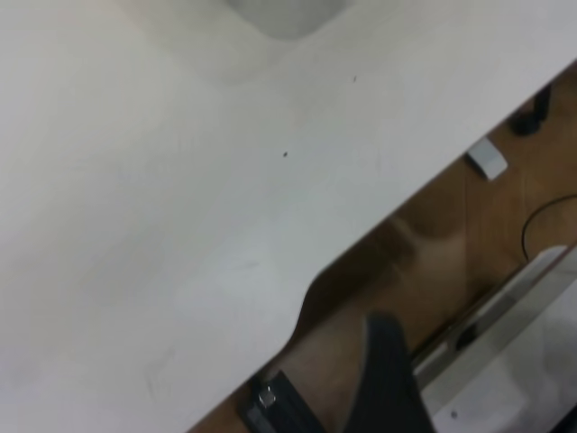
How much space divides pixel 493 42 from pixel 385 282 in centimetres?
76.6

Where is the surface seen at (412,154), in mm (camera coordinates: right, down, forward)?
(94, -55, 440)

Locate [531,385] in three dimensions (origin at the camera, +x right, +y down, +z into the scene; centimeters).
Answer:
(30.6, 21.0, 72.0)

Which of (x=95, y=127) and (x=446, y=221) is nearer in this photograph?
(x=95, y=127)

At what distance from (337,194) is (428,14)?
0.593 ft

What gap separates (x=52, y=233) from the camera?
16.04 inches

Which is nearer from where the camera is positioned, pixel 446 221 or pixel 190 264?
pixel 190 264

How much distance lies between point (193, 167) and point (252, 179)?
0.153ft

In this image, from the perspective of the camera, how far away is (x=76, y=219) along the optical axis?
0.411m

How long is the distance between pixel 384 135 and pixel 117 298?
0.239 metres

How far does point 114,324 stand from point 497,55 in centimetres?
37.3

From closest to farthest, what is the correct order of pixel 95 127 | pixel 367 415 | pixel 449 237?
pixel 367 415, pixel 95 127, pixel 449 237

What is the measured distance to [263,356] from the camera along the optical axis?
1.292 feet

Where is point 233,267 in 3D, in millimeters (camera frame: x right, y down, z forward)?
(-46, 33, 409)

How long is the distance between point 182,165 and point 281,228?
9.1 centimetres

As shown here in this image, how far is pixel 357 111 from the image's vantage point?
1.469 ft

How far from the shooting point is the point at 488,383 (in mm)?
717

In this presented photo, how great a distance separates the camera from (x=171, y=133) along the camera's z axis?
1.421 ft

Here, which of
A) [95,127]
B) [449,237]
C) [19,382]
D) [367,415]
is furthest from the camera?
[449,237]

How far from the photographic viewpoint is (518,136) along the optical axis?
128.6 cm

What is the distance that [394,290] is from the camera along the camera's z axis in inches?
46.42

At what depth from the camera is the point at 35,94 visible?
1.424 ft

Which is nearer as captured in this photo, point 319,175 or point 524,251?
point 319,175
